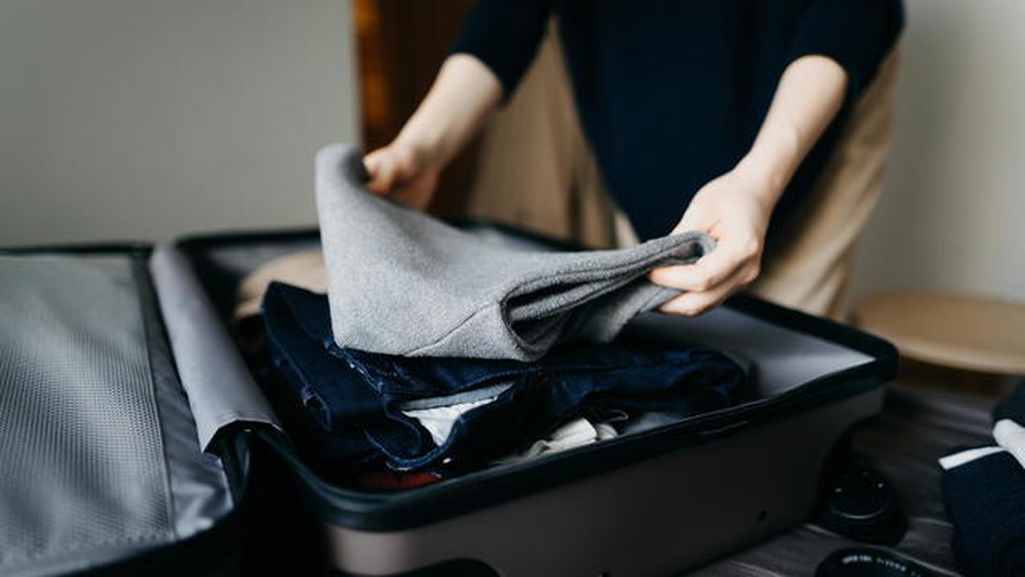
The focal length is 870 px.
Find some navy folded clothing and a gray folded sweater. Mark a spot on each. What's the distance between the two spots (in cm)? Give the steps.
Navy folded clothing: at (508, 390), depth ≈ 69.7 cm
Gray folded sweater: at (468, 279), depth ≈ 74.8 cm
Offset in the image plane ≈ 9.5 cm
Depth offset = 74.8 - 69.7 = 5.1 cm
Distance = √(offset in the image plane² + depth offset²) = √(9.5² + 5.1²) = 10.8 cm
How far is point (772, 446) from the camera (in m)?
0.761
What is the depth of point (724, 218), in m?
0.800
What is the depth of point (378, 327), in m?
0.702
